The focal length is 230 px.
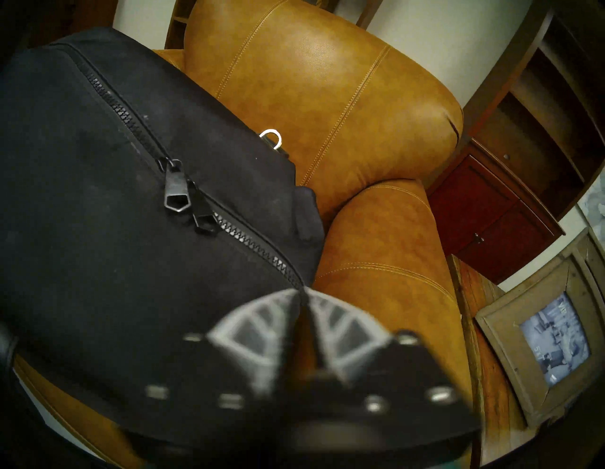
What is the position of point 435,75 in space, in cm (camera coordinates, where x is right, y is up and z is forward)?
(79.8, 90.4, 118.3)

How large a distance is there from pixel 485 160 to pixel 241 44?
3.928 feet

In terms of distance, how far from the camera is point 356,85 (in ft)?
1.56

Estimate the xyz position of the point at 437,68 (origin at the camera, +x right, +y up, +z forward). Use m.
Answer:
(0.801, 0.937, 1.157)

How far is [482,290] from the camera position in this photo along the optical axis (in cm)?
52.6

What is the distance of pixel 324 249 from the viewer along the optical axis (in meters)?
0.47

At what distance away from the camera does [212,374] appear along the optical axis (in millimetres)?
60

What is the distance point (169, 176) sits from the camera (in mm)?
115

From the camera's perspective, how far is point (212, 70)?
501 mm

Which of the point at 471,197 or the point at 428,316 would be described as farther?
the point at 471,197

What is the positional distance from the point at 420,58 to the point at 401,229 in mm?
1328

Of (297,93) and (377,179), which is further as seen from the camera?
(377,179)

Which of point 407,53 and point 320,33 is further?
point 407,53

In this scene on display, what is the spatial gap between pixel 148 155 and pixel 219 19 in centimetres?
61.6

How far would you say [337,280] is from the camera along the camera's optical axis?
35.4cm

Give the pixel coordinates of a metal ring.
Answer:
(271, 139)

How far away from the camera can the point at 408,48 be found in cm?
114.9

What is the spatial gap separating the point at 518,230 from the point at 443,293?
132.0 cm
